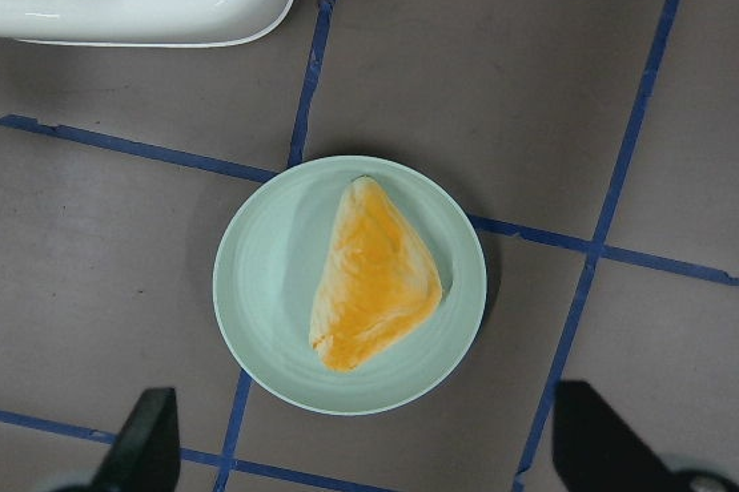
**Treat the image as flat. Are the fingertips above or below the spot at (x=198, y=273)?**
Below.

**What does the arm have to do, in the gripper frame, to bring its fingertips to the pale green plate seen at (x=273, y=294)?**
4.6 centimeters left, 6.1 centimeters down, 29.3 centimeters forward.

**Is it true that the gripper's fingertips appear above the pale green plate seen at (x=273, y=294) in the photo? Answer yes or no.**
No.

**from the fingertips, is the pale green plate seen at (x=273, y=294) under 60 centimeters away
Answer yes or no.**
Yes.

